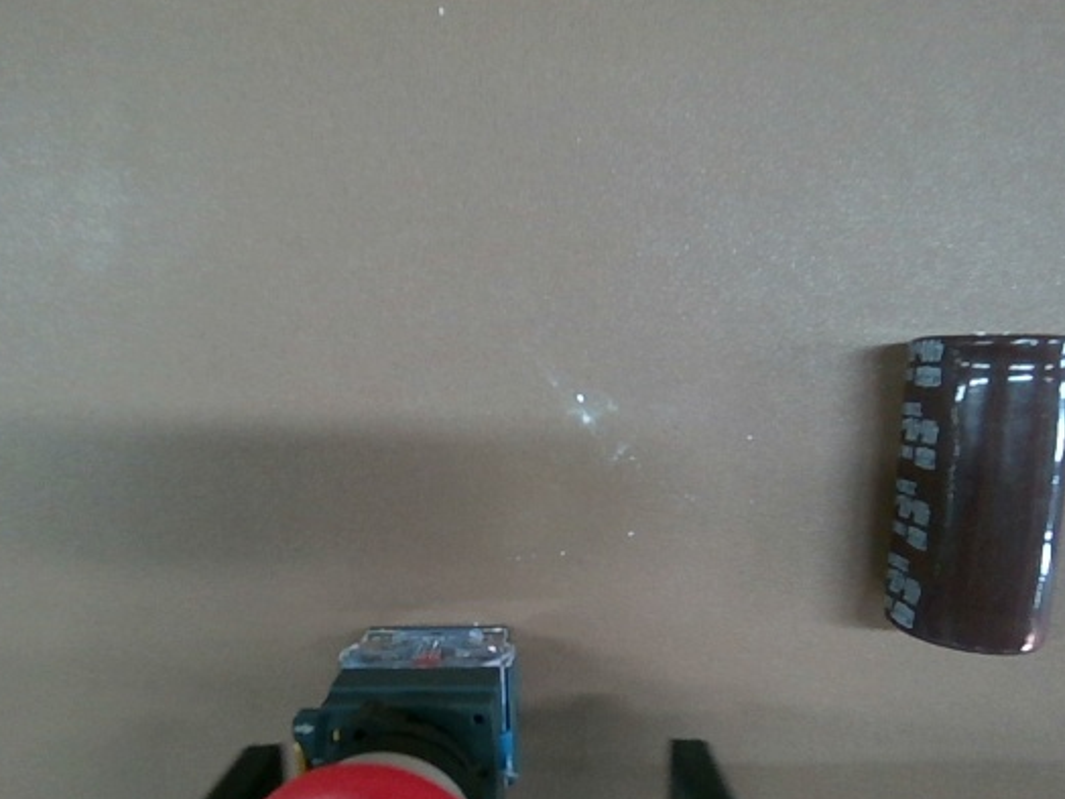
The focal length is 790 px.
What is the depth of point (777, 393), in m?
0.171
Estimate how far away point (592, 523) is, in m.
0.176
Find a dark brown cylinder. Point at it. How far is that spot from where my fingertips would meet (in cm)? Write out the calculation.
Where the fingertips would meet: pixel (479, 772), depth: about 16.4 cm
Dark brown cylinder: pixel (978, 490), depth: about 15.1 cm
Forward = object depth - fingertip depth = 15.1 - 16.4 = -1.3 cm
Right of the fingertips: about 9.7 cm
Down from the fingertips: about -5.9 cm
Straight-line distance = sqrt(forward^2 + right^2 + down^2) = sqrt((-1.3)^2 + 9.7^2 + (-5.9)^2) = 11.4 cm
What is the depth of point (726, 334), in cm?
17.0
